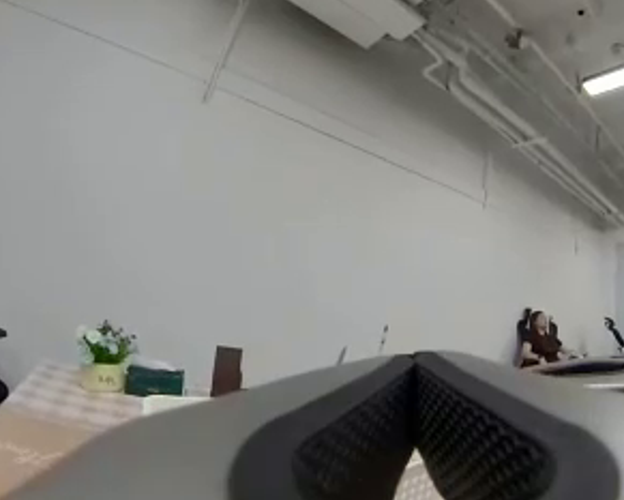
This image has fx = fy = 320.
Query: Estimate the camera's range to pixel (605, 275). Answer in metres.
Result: roughly 3.963 metres
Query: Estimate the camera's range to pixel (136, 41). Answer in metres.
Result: roughly 1.554 metres
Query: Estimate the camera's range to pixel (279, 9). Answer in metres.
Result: roughly 1.897 metres
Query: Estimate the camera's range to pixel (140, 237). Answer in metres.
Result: roughly 1.643 metres
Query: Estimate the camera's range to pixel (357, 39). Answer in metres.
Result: roughly 1.921 metres
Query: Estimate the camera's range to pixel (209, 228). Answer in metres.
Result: roughly 1.791 metres
